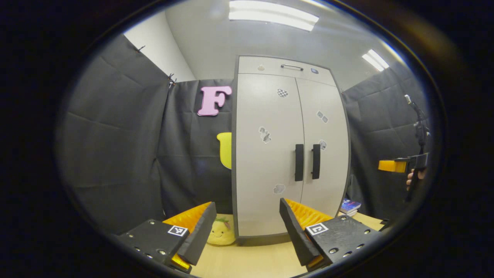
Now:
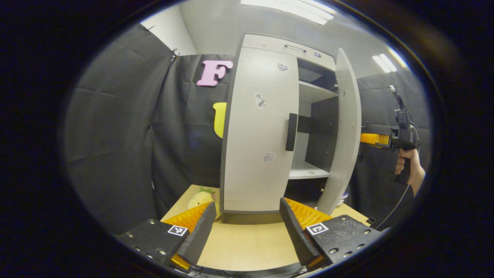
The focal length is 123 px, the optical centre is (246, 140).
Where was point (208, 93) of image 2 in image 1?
[211, 123]
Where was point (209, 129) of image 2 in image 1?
[216, 161]
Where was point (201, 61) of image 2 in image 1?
[199, 88]
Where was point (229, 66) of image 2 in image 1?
[228, 92]
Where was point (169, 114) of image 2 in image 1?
[174, 146]
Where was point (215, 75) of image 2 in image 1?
[215, 103]
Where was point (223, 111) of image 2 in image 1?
[228, 142]
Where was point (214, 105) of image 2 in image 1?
[218, 136]
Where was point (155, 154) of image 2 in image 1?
[165, 186]
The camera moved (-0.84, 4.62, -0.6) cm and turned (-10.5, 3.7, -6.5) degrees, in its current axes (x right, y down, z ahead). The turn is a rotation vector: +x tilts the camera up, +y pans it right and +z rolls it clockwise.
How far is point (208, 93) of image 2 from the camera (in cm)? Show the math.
Match in image 1: (211, 123)
Lens distortion: too large to triangulate
Depth ≈ 64.6 cm
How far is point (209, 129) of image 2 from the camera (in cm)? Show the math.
Match in image 1: (216, 161)
Lens distortion: small
Without the rotation = (216, 161) rotated by (10.5, -3.7, 6.5) degrees = (207, 134)
Parallax in y = 134 − 129 = 5 px, too small to triangulate
Depth ≈ 65.5 cm
